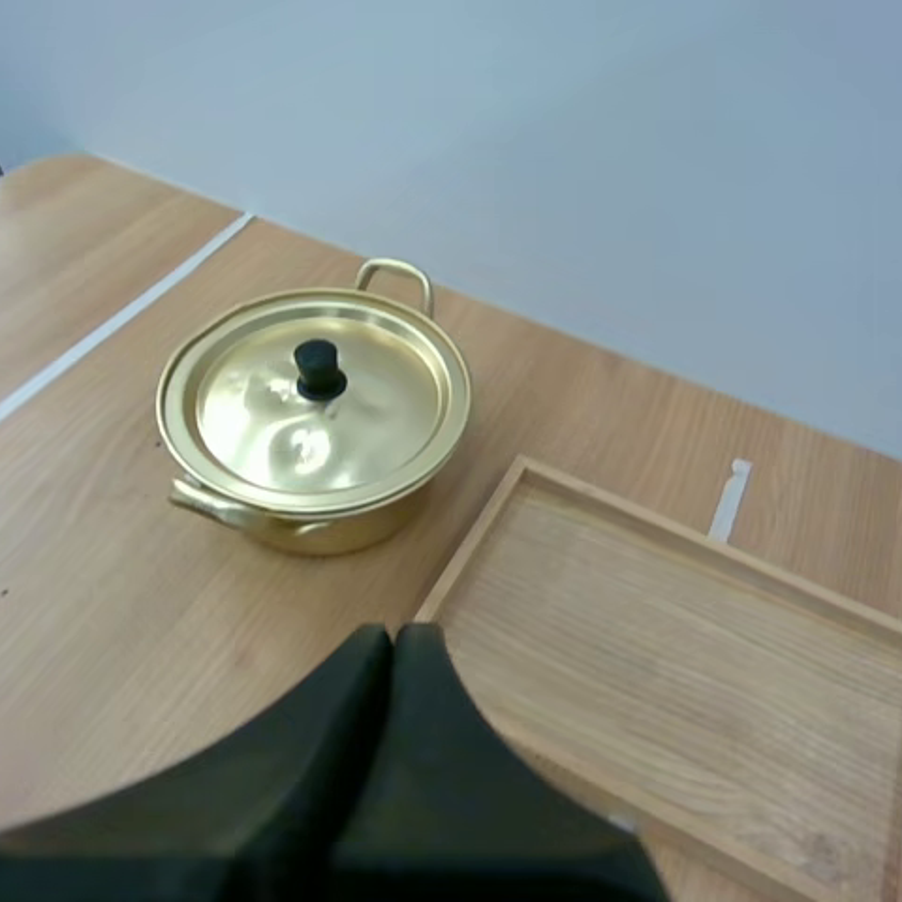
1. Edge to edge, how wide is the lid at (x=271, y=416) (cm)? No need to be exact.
Close to 17 centimetres.
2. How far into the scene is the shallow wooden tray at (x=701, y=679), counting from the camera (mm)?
The shallow wooden tray at (x=701, y=679) sits about 379 millimetres away.
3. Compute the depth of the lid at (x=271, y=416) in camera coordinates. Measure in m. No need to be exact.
Approximately 0.39 metres.
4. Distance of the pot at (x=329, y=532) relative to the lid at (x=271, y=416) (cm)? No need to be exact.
About 7 centimetres.
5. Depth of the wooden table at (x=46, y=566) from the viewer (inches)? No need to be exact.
Maybe 16 inches.
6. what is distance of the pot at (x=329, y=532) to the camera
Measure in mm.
Maybe 384 millimetres.
